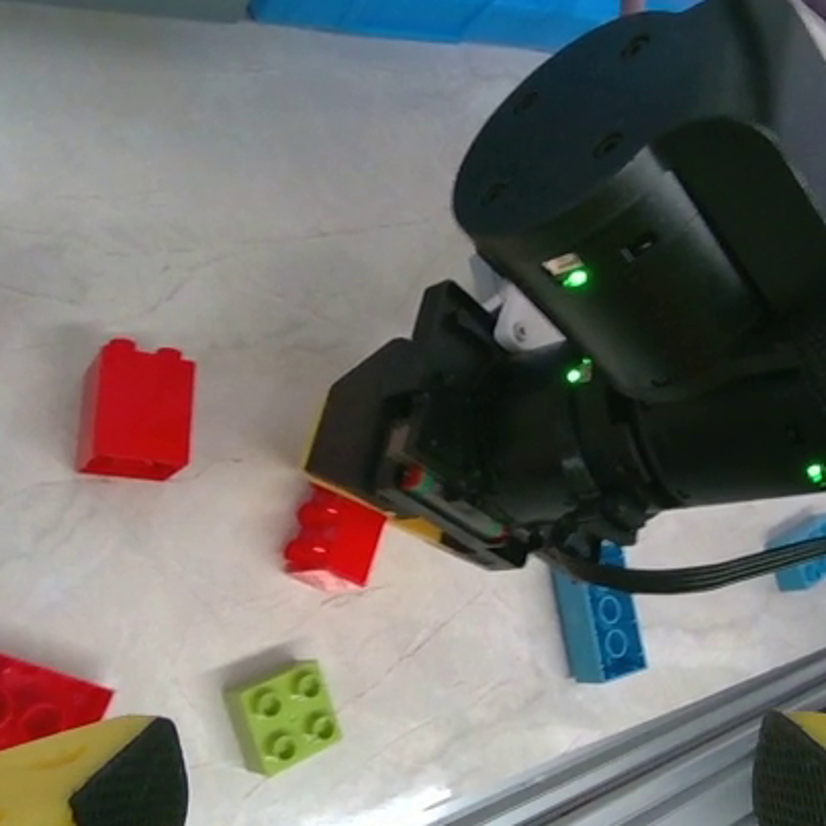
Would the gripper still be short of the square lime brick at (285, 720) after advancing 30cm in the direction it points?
no
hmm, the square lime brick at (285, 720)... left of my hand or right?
left
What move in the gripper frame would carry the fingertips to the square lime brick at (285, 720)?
left 6.4cm, then down 13.9cm, then forward 14.7cm
